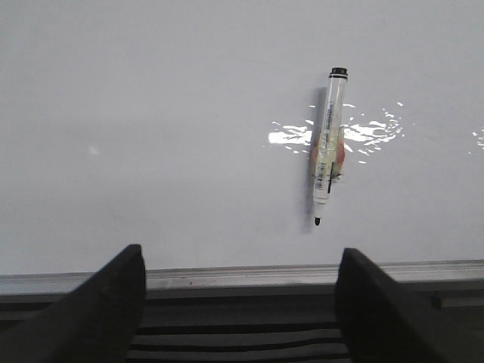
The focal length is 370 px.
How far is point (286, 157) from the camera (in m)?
0.345
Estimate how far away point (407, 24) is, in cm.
33.3
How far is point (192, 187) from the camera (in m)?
0.347
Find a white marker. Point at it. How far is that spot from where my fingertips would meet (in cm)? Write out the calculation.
Where the fingertips would meet: pixel (241, 272), depth ~ 11.6 cm
White marker: pixel (338, 76), depth ~ 31.0 cm
Forward = object depth - fingertip depth = 31.0 - 11.6 = 19.4 cm
Right of the fingertips ~ 8.0 cm
Down from the fingertips ~ -10.8 cm
Total distance = sqrt(forward**2 + right**2 + down**2) = sqrt(19.4**2 + 8.0**2 + (-10.8)**2) = 23.6 cm
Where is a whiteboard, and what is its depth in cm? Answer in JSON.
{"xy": [159, 119], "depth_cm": 33.9}
